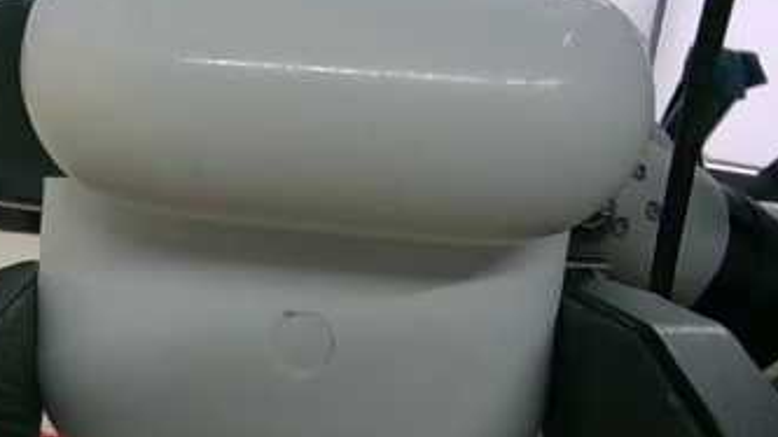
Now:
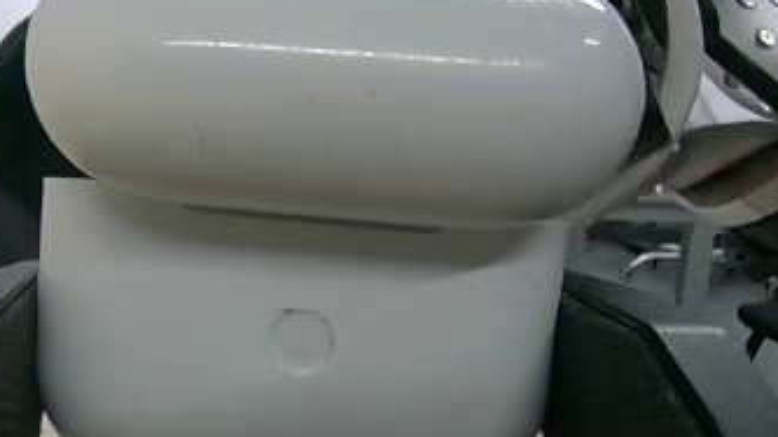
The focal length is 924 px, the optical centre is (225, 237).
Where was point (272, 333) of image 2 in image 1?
moved
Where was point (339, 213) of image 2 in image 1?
moved
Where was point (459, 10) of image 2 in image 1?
moved
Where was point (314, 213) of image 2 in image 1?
moved
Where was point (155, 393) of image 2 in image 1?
moved
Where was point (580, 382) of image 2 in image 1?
on the gripper
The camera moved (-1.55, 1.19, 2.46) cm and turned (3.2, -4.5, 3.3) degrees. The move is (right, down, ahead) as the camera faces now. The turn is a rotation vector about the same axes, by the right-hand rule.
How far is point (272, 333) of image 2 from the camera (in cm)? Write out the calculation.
In image 1: it moved, so can't triangulate
Depth ≈ 8.6 cm
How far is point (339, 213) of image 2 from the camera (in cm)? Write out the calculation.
In image 1: it moved, so can't triangulate
Depth ≈ 8.2 cm
